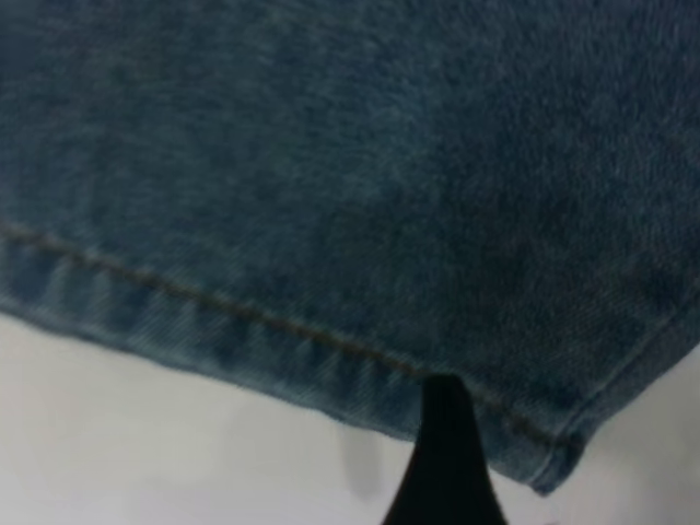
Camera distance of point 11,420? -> From where the picture was taken, point 11,420 is about 14.7 cm away.
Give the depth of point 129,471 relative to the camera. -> The distance between the lens and point 129,471 is 14.9 cm.
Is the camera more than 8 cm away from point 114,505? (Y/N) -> Y
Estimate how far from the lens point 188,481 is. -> Point 188,481 has a depth from the camera of 15.0 cm.
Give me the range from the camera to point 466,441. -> The distance between the camera and point 466,441 comes out to 9.9 cm.
